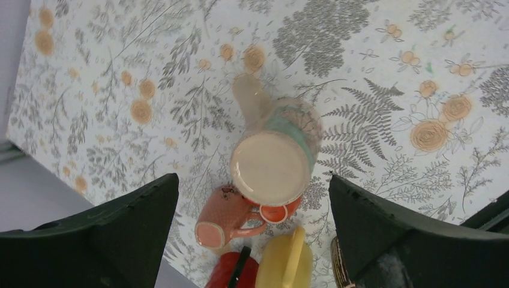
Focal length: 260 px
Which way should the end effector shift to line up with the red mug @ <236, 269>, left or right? Left
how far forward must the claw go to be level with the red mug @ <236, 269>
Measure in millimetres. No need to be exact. About 26 millimetres
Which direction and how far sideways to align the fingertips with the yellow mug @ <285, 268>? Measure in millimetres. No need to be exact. 42 millimetres to the right
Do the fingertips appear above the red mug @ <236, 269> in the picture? Yes
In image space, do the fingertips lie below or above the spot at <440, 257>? Above
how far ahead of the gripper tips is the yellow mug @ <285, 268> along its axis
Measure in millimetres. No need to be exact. About 15 millimetres
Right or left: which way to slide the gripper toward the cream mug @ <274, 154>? Right
